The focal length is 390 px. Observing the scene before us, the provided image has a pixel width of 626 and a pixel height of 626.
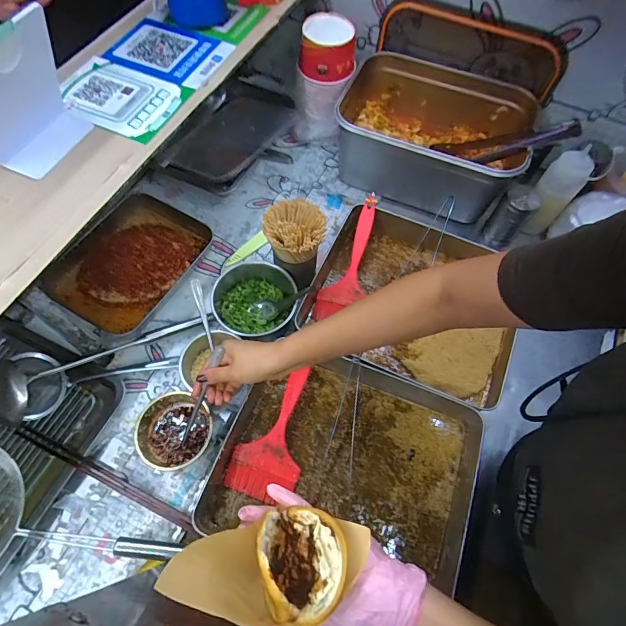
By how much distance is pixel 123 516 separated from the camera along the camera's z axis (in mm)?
545

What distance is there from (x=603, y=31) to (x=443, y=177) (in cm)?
33.2

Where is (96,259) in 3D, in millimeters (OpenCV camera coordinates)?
(-371, -92, 671)

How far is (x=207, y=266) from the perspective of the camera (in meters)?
0.725

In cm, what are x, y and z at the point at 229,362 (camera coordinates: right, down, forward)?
(-10.8, 6.4, 50.8)

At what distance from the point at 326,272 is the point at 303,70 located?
1.468ft

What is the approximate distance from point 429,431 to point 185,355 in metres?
0.401

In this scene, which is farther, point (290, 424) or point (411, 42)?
point (411, 42)

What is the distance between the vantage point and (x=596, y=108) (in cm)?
74.0

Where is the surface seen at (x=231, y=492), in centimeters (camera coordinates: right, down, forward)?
(-11.5, 25.2, 55.1)

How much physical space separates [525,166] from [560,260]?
0.374 meters

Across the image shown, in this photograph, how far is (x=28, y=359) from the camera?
585 millimetres

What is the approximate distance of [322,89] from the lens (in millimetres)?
786

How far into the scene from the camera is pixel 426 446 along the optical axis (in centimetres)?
59.6

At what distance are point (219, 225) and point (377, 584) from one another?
0.642m

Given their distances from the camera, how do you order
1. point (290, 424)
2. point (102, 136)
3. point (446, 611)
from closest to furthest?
point (446, 611) < point (102, 136) < point (290, 424)

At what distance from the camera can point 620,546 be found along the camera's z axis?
230 mm

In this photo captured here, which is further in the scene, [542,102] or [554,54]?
[542,102]

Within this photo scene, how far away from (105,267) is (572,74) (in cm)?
89.4

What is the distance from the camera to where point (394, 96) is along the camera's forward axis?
0.871 m

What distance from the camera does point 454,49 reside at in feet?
2.504

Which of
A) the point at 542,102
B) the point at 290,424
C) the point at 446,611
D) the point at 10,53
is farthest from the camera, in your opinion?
the point at 542,102

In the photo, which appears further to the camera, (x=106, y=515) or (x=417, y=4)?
(x=417, y=4)
